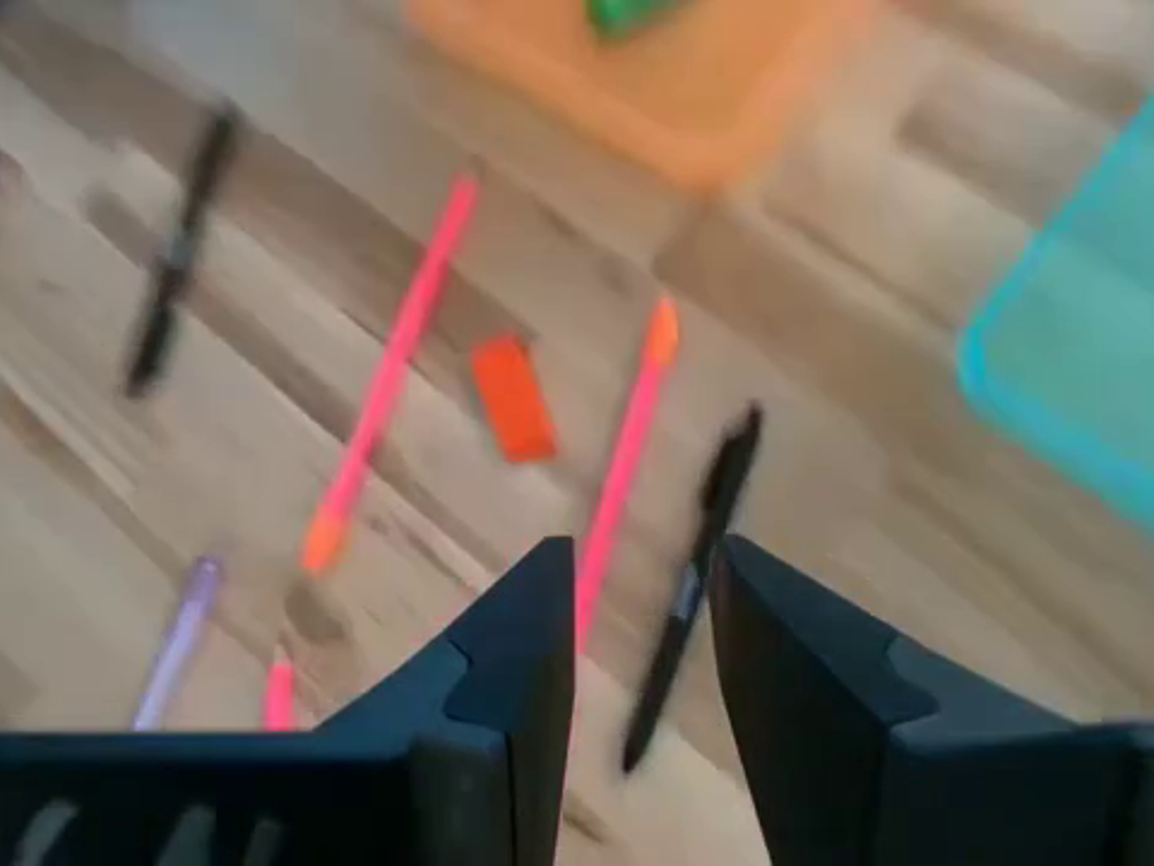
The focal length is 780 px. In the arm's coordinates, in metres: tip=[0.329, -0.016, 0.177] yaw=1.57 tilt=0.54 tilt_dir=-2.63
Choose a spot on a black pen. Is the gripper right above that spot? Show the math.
Black pen: at (736, 455)
Going straight down, the gripper lands at: (750, 535)
Error right in the picture ≈ -0.004 m
Error up in the picture ≈ 0.029 m
Picture right, in the arm's axes = (cos(yaw), sin(yaw)) = (cos(1.57), sin(1.57)) = (0.001, 1.000)
Picture up, in the arm's axes = (-sin(yaw), cos(yaw)) = (-1.000, 0.001)
Move = error right × picture right + error up × picture up = -0.004 × (0.001, 1.000) + 0.029 × (-1.000, 0.001) = (-0.029, -0.004) m
New position = tip + move = (0.329, -0.016) + (-0.029, -0.004) = (0.300, -0.020) m
Distance to move = √((-0.029)² + (-0.004)²) = 0.029 m
Lined up (within 0.02 m)? 0.029 ≥ 0.02, so no
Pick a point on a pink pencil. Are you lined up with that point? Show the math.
Pink pencil: at (330, 520)
Going straight down, the gripper lands at: (750, 535)
Error right in the picture ≈ -0.172 m
Error up in the picture ≈ 0.004 m
Picture right, in the arm's axes = (cos(yaw), sin(yaw)) = (cos(1.57), sin(1.57)) = (0.001, 1.000)
Picture up, in the arm's axes = (-sin(yaw), cos(yaw)) = (-1.000, 0.001)
Move = error right × picture right + error up × picture up = -0.172 × (0.001, 1.000) + 0.004 × (-1.000, 0.001) = (-0.004, -0.172) m
New position = tip + move = (0.329, -0.016) + (-0.004, -0.172) = (0.325, -0.188) m
Distance to move = √((-0.004)² + (-0.172)²) = 0.172 m
Lined up (within 0.02 m)? 0.172 ≥ 0.02, so no
